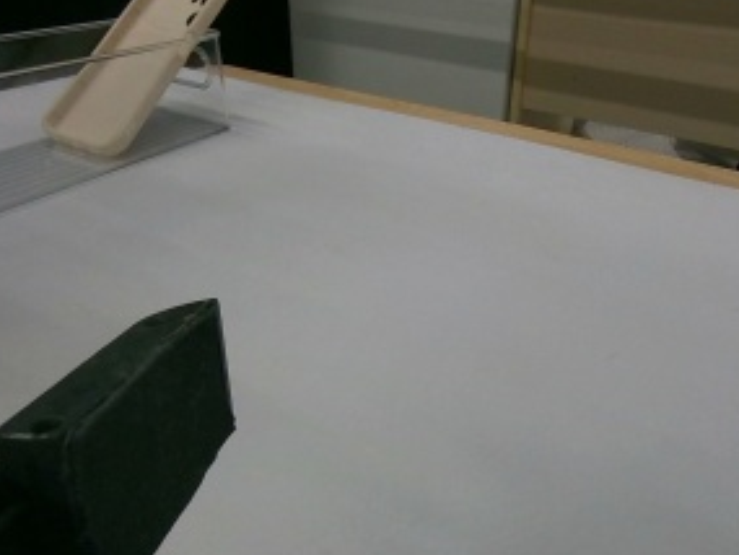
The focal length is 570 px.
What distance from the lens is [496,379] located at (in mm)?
224

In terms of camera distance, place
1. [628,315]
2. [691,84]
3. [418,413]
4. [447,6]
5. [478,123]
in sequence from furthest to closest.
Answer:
[447,6], [691,84], [478,123], [628,315], [418,413]

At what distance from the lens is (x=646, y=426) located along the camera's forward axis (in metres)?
0.20

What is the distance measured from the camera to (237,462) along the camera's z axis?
0.20 meters

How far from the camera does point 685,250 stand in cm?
30.0

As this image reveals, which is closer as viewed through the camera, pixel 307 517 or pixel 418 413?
pixel 307 517

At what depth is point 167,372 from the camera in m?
0.07

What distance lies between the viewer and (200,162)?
0.42m

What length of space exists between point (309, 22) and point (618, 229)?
5.500 feet

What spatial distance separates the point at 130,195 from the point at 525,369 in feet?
0.90

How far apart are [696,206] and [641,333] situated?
151mm

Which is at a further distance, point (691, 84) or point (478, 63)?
point (478, 63)

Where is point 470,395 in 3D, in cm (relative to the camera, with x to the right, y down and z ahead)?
(4.0, 4.6, 21.8)

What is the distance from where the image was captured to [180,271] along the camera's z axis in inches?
11.75

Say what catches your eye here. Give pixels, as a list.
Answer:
- case [133, 60]

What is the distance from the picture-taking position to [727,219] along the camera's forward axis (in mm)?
329

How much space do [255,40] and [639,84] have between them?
1.11 metres

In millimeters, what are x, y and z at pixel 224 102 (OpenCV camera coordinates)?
(-115, -141, 472)
